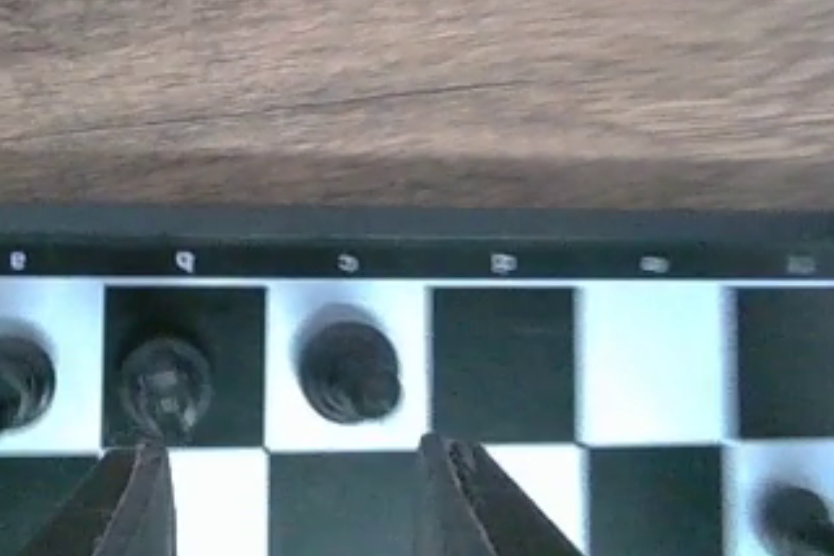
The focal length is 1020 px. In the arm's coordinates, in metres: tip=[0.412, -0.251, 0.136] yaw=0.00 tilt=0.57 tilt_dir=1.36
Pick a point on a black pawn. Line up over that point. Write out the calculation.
Black pawn: at (346, 370)
Where the gripper would land: (227, 379)
Offset right in the image ~ 0.021 m
Offset up in the image ~ 0.002 m
Image right, in the arm's axes = (cos(yaw), sin(yaw)) = (cos(0.00), sin(0.00)) = (1.000, 0.000)
Image up, in the arm's axes = (-sin(yaw), cos(yaw)) = (0.000, 1.000)
Move = offset right * image right + offset up * image up = 0.021 * (1.000, 0.000) + 0.002 * (0.000, 1.000) = (0.021, 0.002) m
New position = tip + move = (0.412, -0.251) + (0.021, 0.002) = (0.433, -0.249) m
Length of the move = sqrt(0.021**2 + 0.002**2) = 0.021 m
Already lined up (within 0.02 m)? 0.021 >= 0.02, so no
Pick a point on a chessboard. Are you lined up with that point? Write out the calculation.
Chessboard: at (752, 409)
Where the gripper would land: (227, 379)
Offset right in the image ~ 0.107 m
Offset up in the image ~ -0.009 m
Image right, in the arm's axes = (cos(yaw), sin(yaw)) = (cos(0.00), sin(0.00)) = (1.000, 0.000)
Image up, in the arm's axes = (-sin(yaw), cos(yaw)) = (0.000, 1.000)
Move = offset right * image right + offset up * image up = 0.107 * (1.000, 0.000) + (-0.009) * (0.000, 1.000) = (0.107, -0.009) m
New position = tip + move = (0.412, -0.251) + (0.107, -0.009) = (0.519, -0.260) m
Length of the move = sqrt(0.107**2 + (-0.009)**2) = 0.107 m
Lined up (within 0.02 m)? 0.107 >= 0.02, so no
